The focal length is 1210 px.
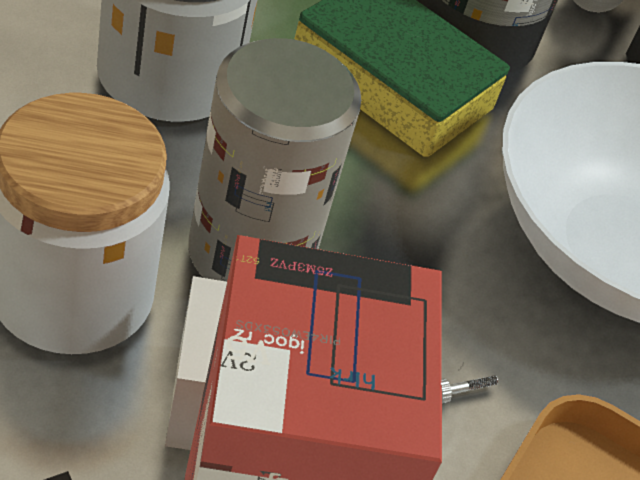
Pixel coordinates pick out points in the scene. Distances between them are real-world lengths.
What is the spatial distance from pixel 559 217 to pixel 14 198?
32.1 centimetres

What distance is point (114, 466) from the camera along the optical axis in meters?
0.538

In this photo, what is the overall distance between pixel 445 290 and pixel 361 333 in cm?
26.8

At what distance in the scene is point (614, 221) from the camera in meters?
0.696

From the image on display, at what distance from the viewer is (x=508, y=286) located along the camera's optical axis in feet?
2.143

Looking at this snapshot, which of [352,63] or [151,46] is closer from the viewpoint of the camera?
[151,46]

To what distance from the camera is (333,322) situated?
38.1cm

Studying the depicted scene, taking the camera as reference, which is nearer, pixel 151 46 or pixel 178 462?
pixel 178 462

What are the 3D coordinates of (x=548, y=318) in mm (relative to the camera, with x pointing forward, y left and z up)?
(644, -121, -42)

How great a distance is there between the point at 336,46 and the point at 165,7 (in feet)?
0.406

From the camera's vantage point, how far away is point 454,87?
697 mm

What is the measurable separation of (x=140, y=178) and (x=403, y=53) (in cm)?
24.6

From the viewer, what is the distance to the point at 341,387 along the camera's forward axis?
36.5cm

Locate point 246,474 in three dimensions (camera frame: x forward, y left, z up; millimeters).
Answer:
(368, 22, -71)

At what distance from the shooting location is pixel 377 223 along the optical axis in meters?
0.665

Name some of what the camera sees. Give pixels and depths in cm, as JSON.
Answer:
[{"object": "can", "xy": [271, 149], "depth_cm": 52.9}, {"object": "bolt", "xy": [465, 386], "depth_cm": 59.4}]

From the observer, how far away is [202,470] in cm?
36.8
